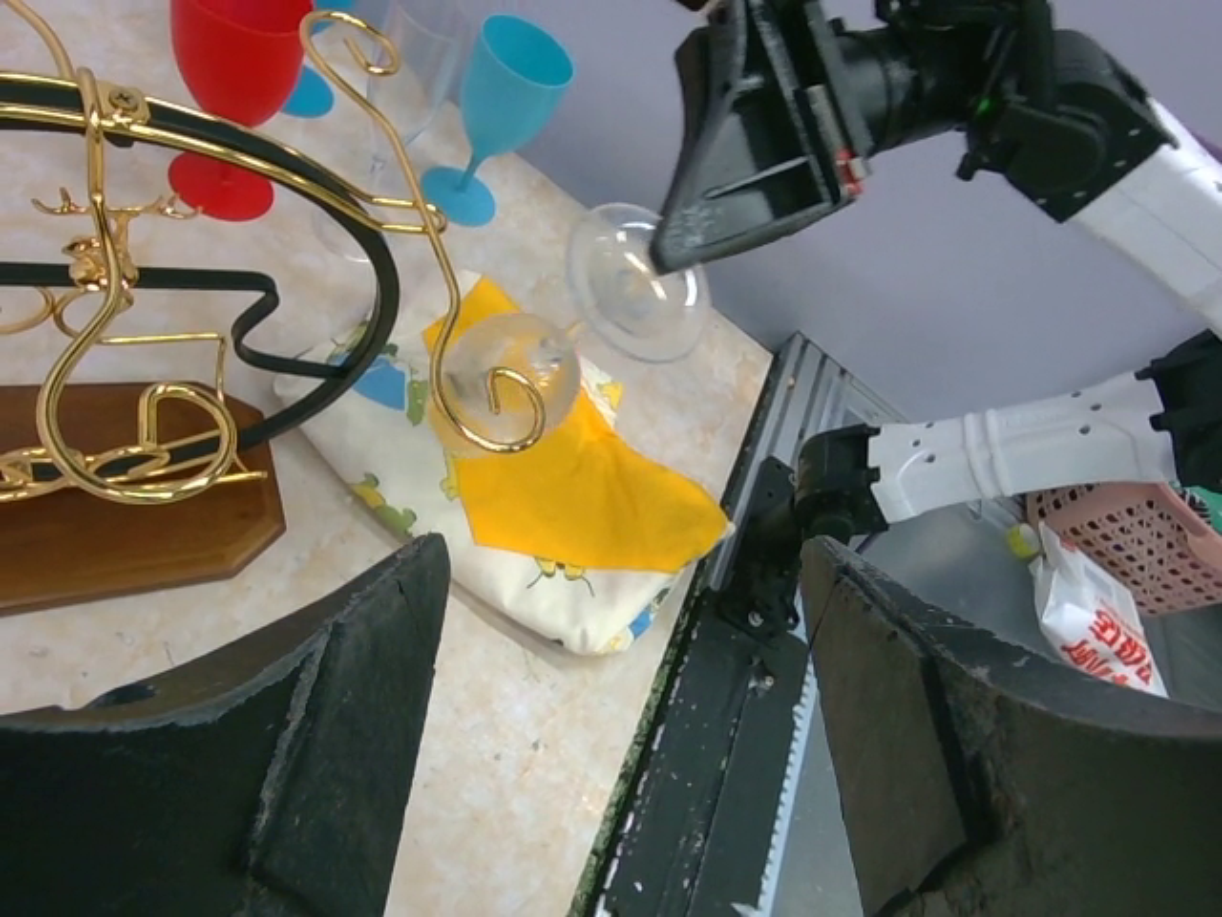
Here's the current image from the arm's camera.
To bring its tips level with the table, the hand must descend 14 inches.
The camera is 19 inches above the table.
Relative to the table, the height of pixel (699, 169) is 13 inches.
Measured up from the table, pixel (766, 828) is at 0 inches.
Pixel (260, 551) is 0 inches above the table.
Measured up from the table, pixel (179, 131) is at 11 inches.
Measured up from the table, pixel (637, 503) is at 2 inches.
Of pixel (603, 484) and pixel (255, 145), pixel (603, 484) is lower.
